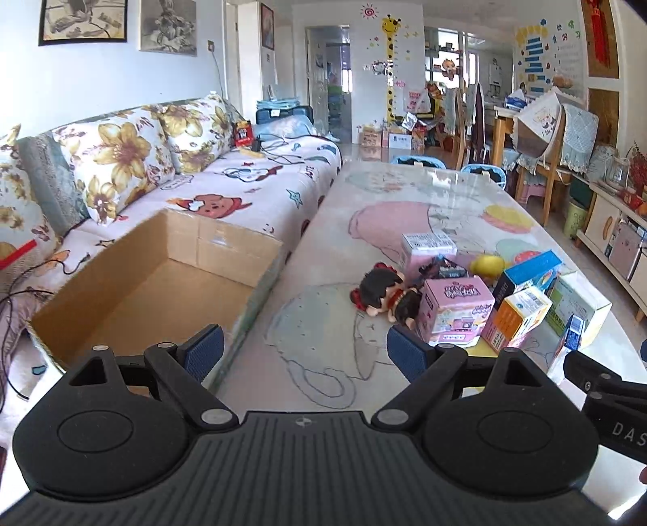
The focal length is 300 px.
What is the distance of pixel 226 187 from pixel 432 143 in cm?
361.5

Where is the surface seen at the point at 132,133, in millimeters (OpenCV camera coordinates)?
(-546, -383, 769)

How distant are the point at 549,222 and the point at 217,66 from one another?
8.384 feet

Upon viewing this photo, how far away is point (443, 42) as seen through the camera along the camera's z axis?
3.39 metres

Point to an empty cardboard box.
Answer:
(154,283)

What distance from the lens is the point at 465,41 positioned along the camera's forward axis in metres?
3.28

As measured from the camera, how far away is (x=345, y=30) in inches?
131.73

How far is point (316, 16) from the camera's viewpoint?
10.096 feet

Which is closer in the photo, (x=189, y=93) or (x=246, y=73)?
(x=189, y=93)

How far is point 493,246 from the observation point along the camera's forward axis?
20.11 inches

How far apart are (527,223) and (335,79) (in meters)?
4.30

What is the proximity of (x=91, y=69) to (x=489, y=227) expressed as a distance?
1.41m

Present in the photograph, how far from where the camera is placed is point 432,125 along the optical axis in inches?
133.29

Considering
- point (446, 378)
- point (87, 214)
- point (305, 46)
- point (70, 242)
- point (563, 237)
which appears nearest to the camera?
point (446, 378)

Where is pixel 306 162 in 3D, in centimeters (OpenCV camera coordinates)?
(0.0, -44.9, 140.0)

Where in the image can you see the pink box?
(455, 312)

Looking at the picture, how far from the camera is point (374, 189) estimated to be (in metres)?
0.80

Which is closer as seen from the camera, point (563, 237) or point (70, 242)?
point (70, 242)

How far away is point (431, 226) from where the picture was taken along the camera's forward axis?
0.59 metres

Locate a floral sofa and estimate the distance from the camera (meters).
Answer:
(202, 182), 1.127 meters
